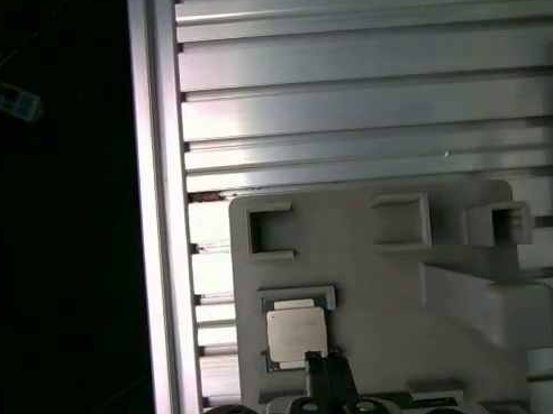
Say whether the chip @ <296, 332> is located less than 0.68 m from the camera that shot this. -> yes
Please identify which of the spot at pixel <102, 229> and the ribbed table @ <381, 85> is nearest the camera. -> the ribbed table @ <381, 85>
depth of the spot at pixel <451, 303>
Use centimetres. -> about 27.0 cm
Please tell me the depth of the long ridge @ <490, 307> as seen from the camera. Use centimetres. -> about 20.1 cm
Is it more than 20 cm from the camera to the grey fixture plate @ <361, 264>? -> yes
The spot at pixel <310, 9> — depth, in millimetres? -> about 354 mm
